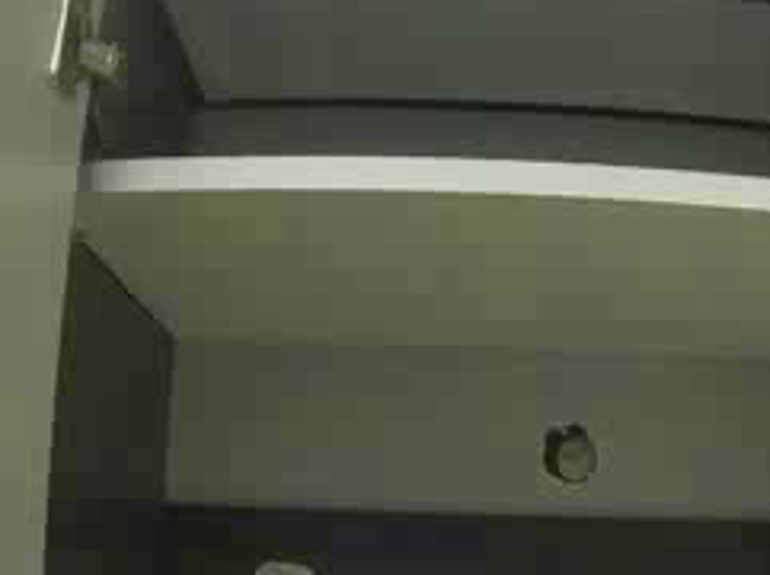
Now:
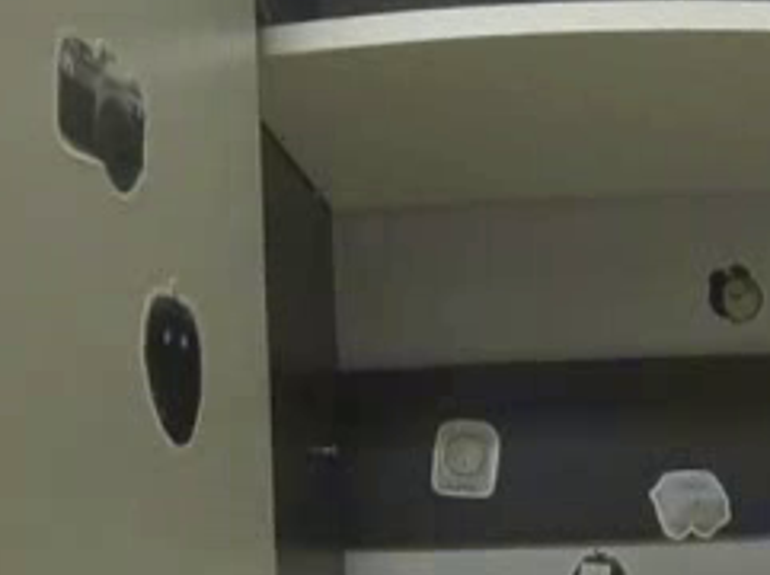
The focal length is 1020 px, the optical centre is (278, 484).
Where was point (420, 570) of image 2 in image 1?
out of view
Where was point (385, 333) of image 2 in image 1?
[213, 468]
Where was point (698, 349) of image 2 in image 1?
[527, 507]
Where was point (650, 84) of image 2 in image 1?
[484, 241]
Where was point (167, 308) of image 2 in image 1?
out of view
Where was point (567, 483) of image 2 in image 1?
out of view
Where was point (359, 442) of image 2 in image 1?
out of view
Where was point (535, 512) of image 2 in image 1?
out of view
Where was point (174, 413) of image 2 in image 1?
out of view
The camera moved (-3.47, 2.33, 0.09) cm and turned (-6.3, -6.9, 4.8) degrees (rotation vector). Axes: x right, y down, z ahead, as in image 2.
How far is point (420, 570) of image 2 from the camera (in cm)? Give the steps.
Match in image 1: out of view, so can't triangulate
Estimated depth ≈ 57.4 cm
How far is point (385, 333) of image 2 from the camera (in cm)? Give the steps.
Match in image 1: (213, 468)
Lens distortion: too large to triangulate
Estimated depth ≈ 57.2 cm
